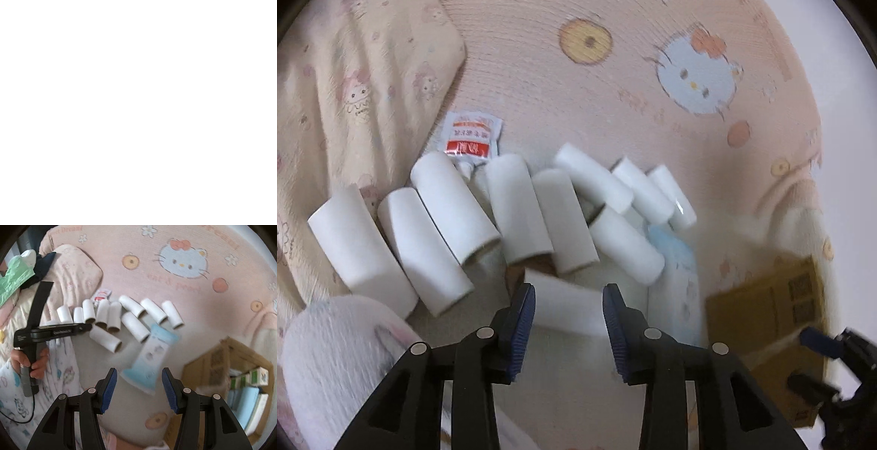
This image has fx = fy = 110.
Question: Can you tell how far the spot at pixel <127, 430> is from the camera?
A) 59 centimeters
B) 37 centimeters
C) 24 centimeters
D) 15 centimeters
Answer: C

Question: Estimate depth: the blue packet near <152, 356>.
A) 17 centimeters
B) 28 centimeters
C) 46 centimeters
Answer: B

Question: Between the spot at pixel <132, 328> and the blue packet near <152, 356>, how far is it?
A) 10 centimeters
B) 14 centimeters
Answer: A

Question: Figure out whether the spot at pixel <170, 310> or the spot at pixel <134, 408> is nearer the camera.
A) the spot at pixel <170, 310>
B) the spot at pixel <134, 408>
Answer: B

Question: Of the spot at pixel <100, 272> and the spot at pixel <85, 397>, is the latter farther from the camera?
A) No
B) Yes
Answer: A

